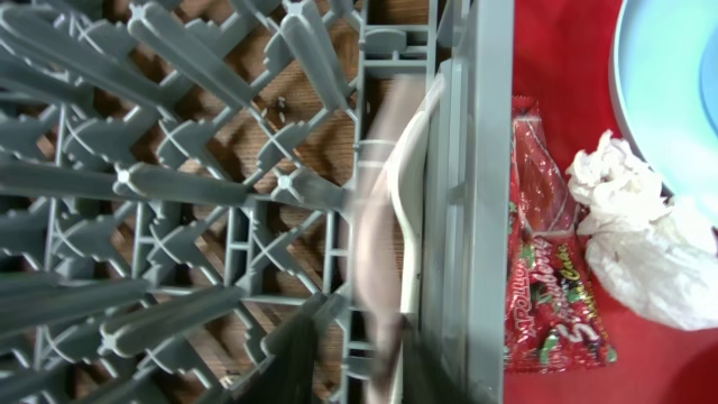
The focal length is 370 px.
**Question:** Which object has the greater depth, the point at (540, 65) or the point at (35, 193)?
**Answer:** My answer is the point at (540, 65).

**Question:** i need the depth for the point at (109, 382)
**Answer:** 0.188 m or so.

**Question:** How far into the scene is the point at (640, 201), counting from the camera?
**Answer:** Estimated at 0.153 m.

**Question:** What is the depth value of the point at (415, 382)?
**Answer:** About 0.070 m from the camera.

**Question:** Going by depth from the camera, is the point at (22, 379) the nearer one relative to the point at (497, 223)? (Y/N)
**Answer:** N.

**Question:** how far is the point at (640, 201) from the point at (415, 382) in real life
**Answer:** About 0.140 m.

